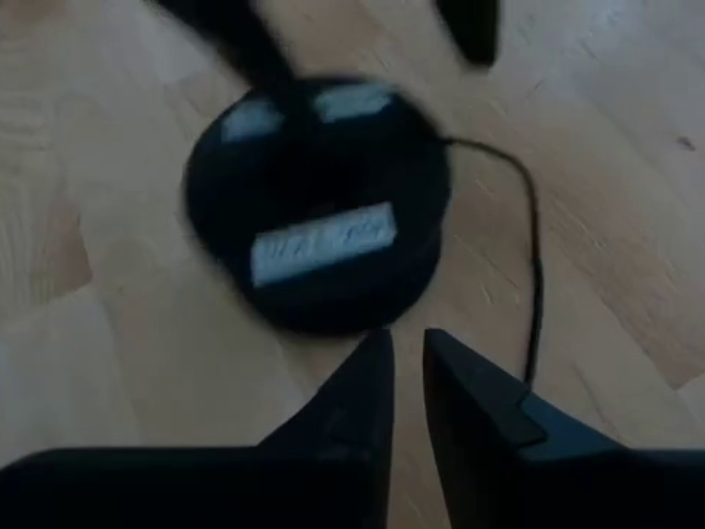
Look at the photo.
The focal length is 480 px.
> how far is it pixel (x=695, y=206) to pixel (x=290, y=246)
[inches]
roughly 5.0 inches
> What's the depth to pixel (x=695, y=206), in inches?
I'd say 5.8 inches.
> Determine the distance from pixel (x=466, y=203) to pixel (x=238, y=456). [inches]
approx 5.2 inches
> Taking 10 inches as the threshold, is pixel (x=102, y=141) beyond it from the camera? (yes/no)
no
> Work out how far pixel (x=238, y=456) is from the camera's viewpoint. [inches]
It's roughly 1.4 inches from the lens.
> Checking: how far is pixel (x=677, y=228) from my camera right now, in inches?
Close to 5.7 inches.
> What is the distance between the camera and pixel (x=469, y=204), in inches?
It's roughly 6.0 inches from the lens.
